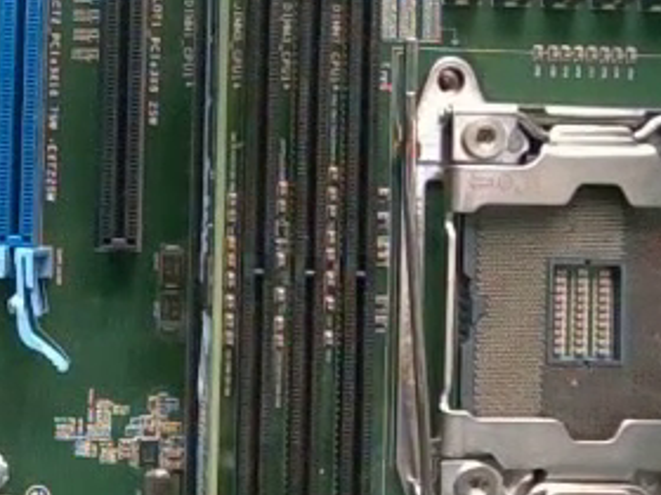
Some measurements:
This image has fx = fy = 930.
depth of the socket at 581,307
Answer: ~202 mm
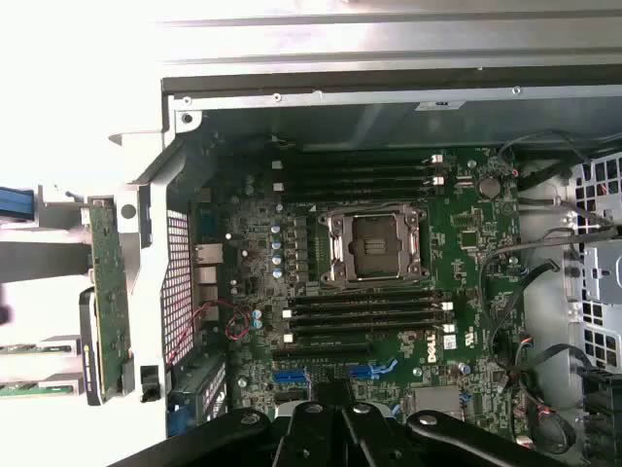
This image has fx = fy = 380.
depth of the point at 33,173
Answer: ~374 mm
